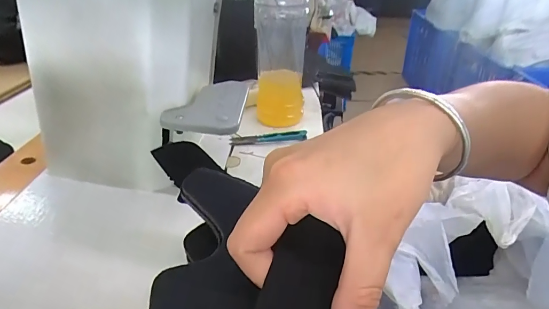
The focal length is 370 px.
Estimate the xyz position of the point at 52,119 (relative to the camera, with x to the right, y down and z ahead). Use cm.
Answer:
(-19.6, -3.1, 32.7)

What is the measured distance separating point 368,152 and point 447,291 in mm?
476

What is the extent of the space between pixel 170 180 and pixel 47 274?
0.138 metres

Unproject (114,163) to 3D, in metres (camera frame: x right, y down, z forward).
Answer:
(-0.153, 0.009, 0.353)

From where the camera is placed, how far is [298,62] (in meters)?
0.608

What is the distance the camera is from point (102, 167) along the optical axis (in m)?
0.353

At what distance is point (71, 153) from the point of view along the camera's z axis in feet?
1.117

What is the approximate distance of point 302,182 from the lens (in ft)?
0.519

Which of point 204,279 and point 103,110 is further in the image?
point 103,110

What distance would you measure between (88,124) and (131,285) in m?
0.144

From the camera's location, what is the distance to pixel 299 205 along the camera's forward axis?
15.7 centimetres

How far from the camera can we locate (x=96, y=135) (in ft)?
1.086

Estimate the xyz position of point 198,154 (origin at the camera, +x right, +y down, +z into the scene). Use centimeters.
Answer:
(-8.1, 0.0, 39.8)

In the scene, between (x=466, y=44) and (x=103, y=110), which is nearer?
(x=103, y=110)

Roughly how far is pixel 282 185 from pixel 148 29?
0.659 ft

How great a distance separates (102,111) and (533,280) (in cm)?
70.8

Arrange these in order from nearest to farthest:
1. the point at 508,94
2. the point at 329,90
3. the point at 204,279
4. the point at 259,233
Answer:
the point at 259,233 < the point at 204,279 < the point at 508,94 < the point at 329,90

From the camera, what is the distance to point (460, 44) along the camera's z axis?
230.1 cm

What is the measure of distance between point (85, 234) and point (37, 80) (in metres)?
0.138

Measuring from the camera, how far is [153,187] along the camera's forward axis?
14.99 inches

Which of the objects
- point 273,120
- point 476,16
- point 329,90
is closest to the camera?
point 273,120

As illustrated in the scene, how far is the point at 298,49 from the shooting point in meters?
0.562

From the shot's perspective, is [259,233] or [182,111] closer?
[259,233]
